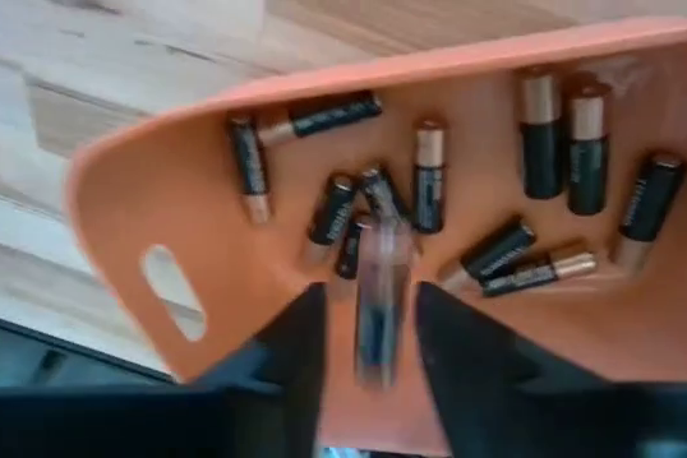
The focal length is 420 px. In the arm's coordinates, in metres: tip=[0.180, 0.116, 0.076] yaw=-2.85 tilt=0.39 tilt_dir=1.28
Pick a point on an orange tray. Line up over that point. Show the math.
Orange tray: pixel (176, 190)
Spot straight below the gripper: (402, 153)
Error right in the image ~ -0.082 m
Error up in the image ~ -0.006 m
Image right, in the arm's axes = (cos(yaw), sin(yaw)) = (cos(-2.85), sin(-2.85)) = (-0.958, -0.287)
Image up, in the arm's axes = (-sin(yaw), cos(yaw)) = (0.287, -0.958)
Move = error right * image right + error up * image up = -0.082 * (-0.958, -0.287) + (-0.006) * (0.287, -0.958) = (0.077, 0.029) m
Goal = tip + move = (0.180, 0.116) + (0.077, 0.029) = (0.257, 0.145) m
Distance to move = sqrt(0.077**2 + 0.029**2) = 0.082 m
Lined up already (within 0.02 m)? 0.082 >= 0.02, so no
